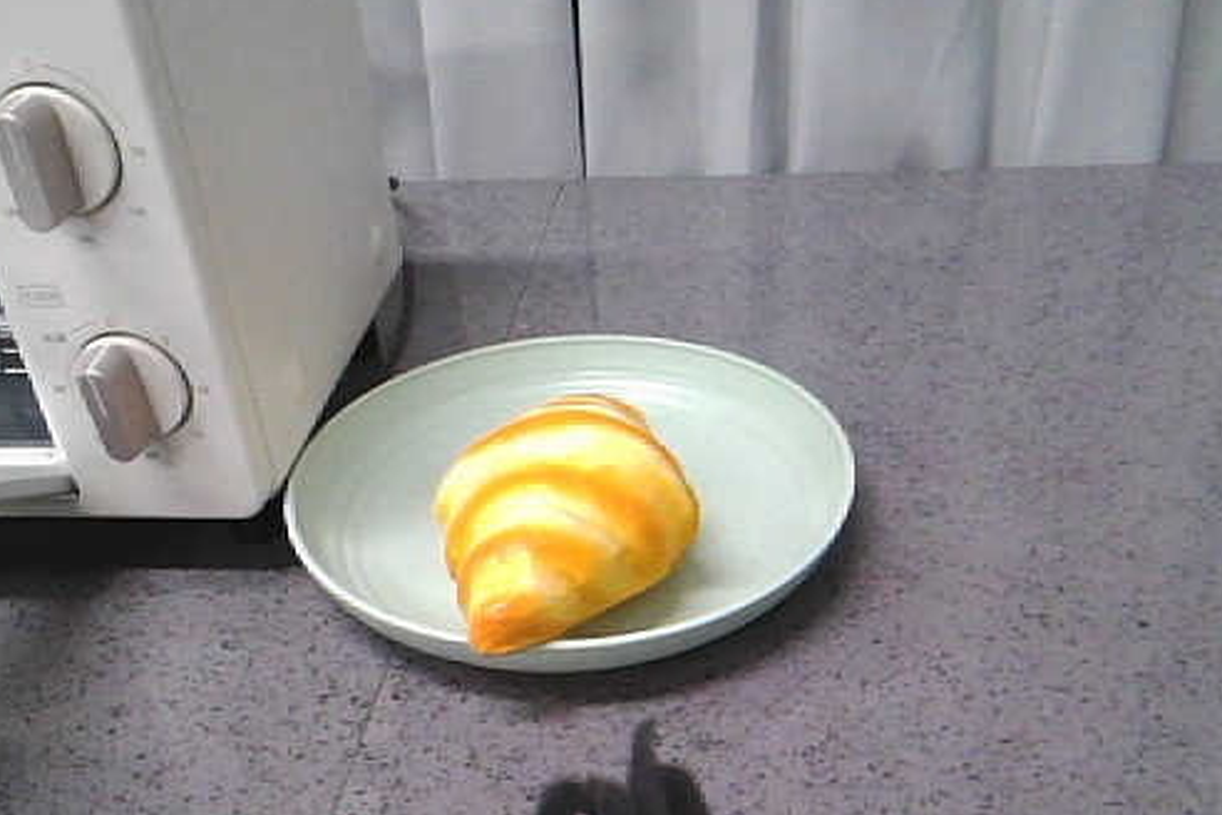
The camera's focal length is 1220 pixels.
Could a parallel gripper set to 0.03 m close around the bread? -> No.
